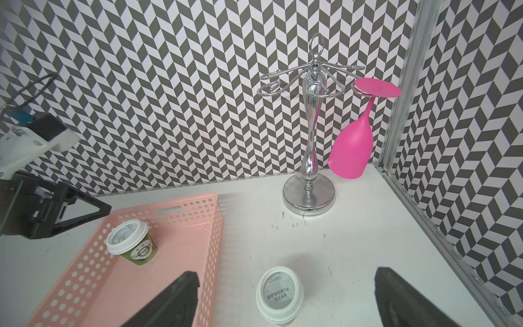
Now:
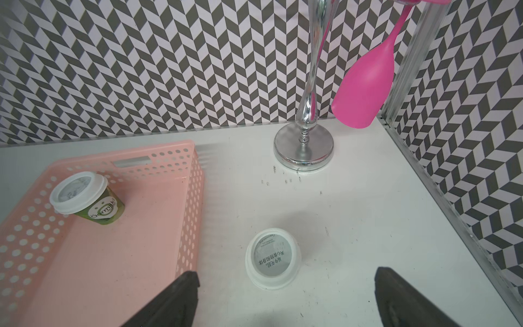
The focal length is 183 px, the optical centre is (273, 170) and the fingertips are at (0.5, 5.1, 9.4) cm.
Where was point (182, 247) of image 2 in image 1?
[204, 283]
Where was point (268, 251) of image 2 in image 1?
[275, 287]
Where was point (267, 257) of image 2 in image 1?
[274, 293]
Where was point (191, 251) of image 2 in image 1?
[210, 288]
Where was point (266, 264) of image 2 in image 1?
[274, 299]
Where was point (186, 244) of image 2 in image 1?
[207, 281]
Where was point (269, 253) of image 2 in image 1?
[276, 289]
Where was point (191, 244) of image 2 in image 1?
[211, 282]
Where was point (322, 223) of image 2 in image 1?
[325, 264]
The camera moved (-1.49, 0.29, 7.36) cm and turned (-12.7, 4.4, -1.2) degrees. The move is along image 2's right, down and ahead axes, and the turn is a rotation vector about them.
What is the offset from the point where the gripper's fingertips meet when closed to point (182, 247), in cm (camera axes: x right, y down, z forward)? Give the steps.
Match in image 1: (204, 283)
Lens distortion: small, but non-square pixels can throw off triangulation
Depth ≈ 24.4 cm
Right of the camera ≈ -12.1 cm
Down from the camera ≈ 9.6 cm
From the fingertips = (right, down, depth) - fingertips = (-12.1, 9.6, 24.4) - (0.5, 5.1, 9.4) = (-12.6, 4.5, 15.0) cm
Between the fingers? no
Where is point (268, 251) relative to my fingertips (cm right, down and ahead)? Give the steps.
Match in image 1: (275, 287)
Lens distortion: small, but non-square pixels can throw off triangulation
Depth ≈ 24.9 cm
Right of the camera ≈ -0.7 cm
Down from the camera ≈ 10.3 cm
From the fingertips = (right, down, depth) - fingertips = (-0.7, 10.3, 24.9) - (0.5, 5.1, 9.4) = (-1.2, 5.2, 15.5) cm
Between the fingers? no
